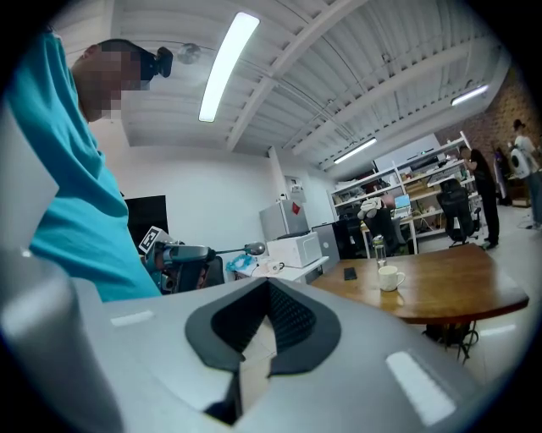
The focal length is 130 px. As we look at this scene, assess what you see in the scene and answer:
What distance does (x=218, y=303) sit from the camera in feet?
0.208

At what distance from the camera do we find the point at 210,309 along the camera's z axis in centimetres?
5.7
